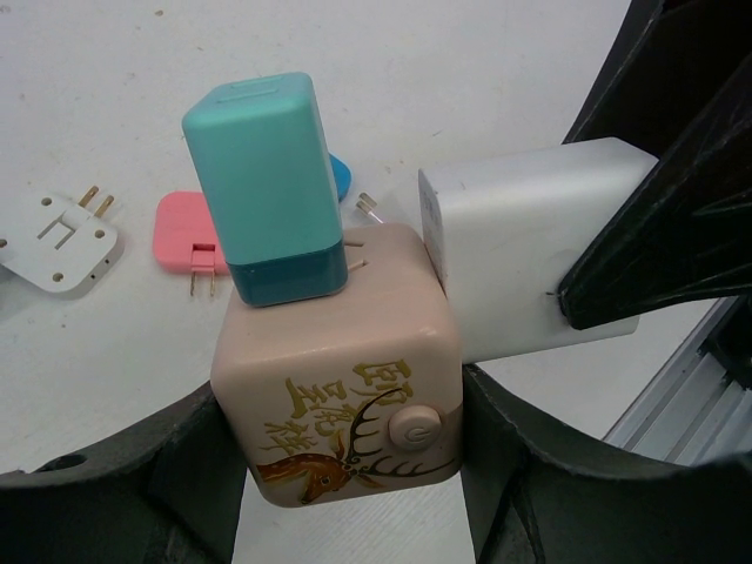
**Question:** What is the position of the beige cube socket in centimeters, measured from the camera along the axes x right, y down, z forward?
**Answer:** (-1.0, 2.2, 10.0)

